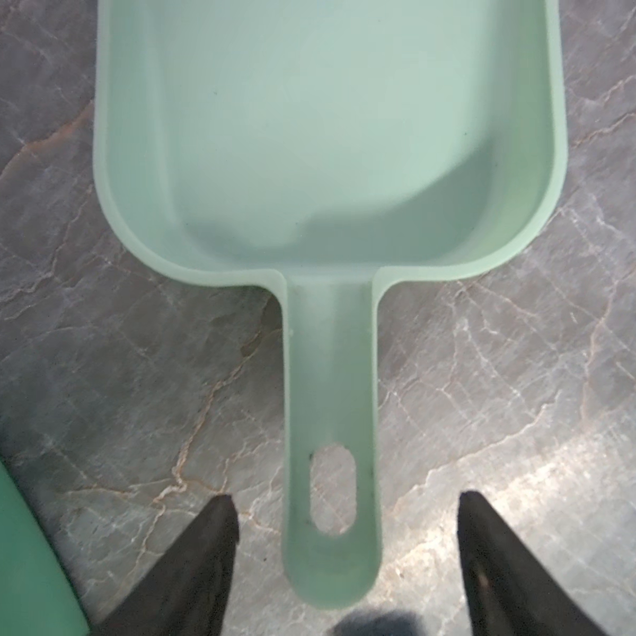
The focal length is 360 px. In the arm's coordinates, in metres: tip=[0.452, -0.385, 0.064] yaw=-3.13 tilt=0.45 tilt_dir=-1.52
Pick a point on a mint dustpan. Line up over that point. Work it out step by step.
Mint dustpan: pixel (332, 149)
Spot straight below the gripper: (338, 450)
Gap right in the picture: about -0.002 m
Gap up in the picture: about 0.106 m
Picture right, in the arm's axes = (cos(yaw), sin(yaw)) = (cos(-3.13), sin(-3.13)) = (-1.000, -0.012)
Picture up, in the arm's axes = (-sin(yaw), cos(yaw)) = (0.012, -1.000)
Move = gap right * picture right + gap up * picture up = -0.002 * (-1.000, -0.012) + 0.106 * (0.012, -1.000) = (0.003, -0.106) m
New position = tip + move = (0.452, -0.385) + (0.003, -0.106) = (0.455, -0.491) m
Distance to move = sqrt(0.003^2 + (-0.106)^2) = 0.106 m
Lined up before moving (within 0.02 m)? 0.106 >= 0.02, so no
